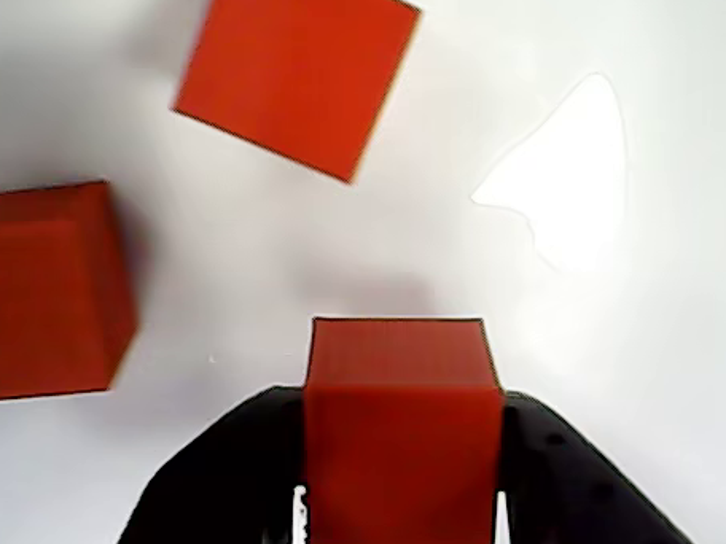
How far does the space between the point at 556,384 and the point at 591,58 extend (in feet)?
0.151

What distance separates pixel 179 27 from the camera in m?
0.105

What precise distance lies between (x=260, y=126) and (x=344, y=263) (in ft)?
0.100

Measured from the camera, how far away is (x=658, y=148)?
0.375ft

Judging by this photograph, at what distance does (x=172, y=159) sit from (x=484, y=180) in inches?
1.60

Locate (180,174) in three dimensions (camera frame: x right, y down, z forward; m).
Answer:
(-0.023, -0.012, 0.110)

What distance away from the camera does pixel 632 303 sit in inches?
4.70

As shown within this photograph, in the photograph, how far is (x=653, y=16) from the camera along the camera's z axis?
0.110m

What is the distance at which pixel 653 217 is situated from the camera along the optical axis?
11.7cm

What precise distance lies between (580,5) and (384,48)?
0.036 metres

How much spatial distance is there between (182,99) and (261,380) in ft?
0.147

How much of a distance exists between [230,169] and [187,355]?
26mm

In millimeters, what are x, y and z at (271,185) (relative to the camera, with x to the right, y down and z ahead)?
(-12, -11, 112)

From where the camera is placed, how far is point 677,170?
4.54 inches

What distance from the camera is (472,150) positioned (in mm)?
112

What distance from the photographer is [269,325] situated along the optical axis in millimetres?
116

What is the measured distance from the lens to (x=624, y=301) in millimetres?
119

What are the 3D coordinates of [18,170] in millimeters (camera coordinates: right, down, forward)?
(-46, -13, 108)
